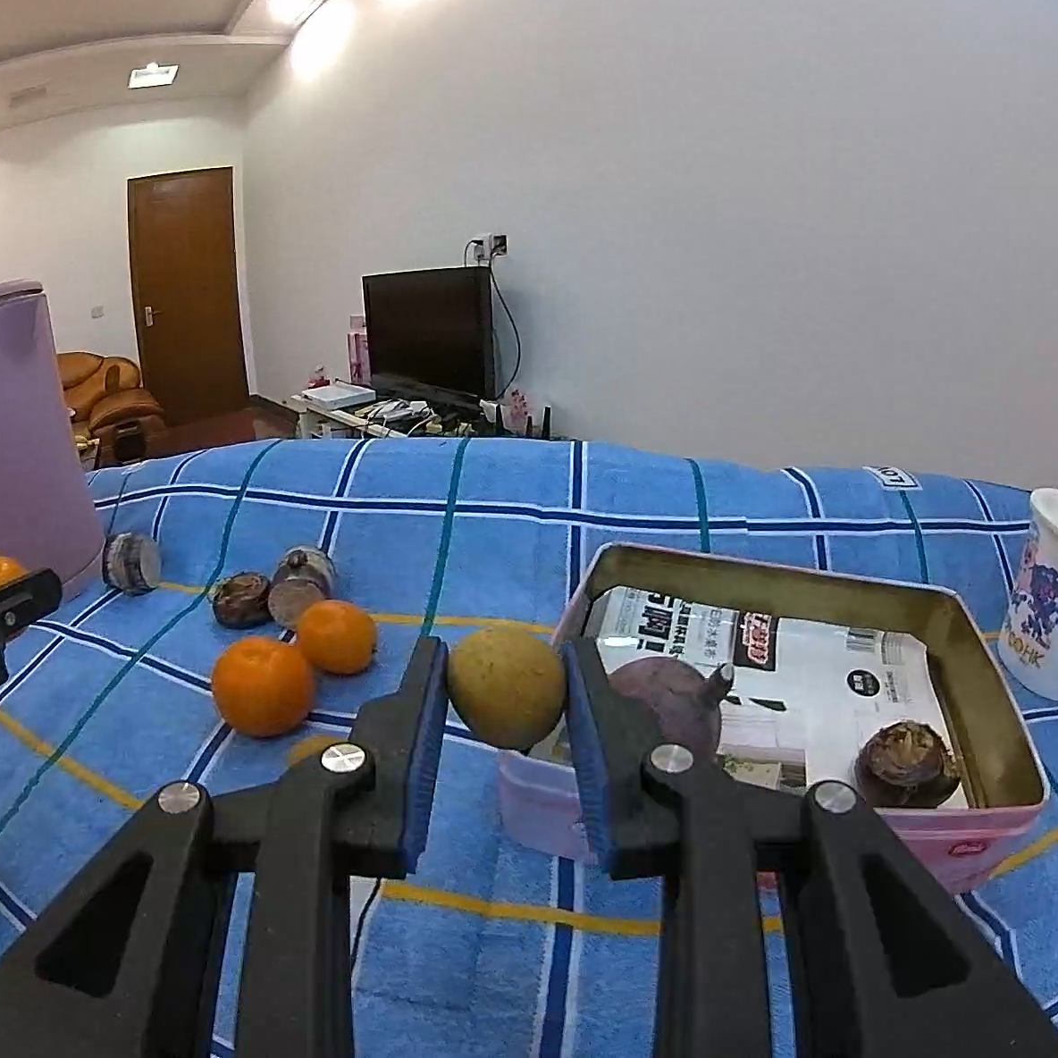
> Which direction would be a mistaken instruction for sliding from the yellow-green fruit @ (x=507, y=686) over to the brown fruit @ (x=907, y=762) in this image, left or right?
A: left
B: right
A
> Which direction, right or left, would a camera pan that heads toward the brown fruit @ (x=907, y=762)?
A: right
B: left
A
